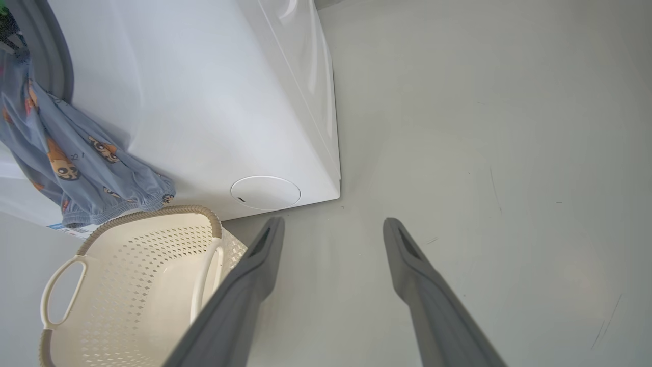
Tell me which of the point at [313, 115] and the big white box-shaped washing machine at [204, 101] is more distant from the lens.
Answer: When the point at [313, 115] and the big white box-shaped washing machine at [204, 101] are compared by camera distance, the farther is the point at [313, 115].
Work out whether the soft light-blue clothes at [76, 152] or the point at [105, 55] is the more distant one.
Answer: Of the soft light-blue clothes at [76, 152] and the point at [105, 55], the one sitting further away is the soft light-blue clothes at [76, 152].
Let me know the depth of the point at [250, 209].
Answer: The point at [250, 209] sits 441 mm from the camera.
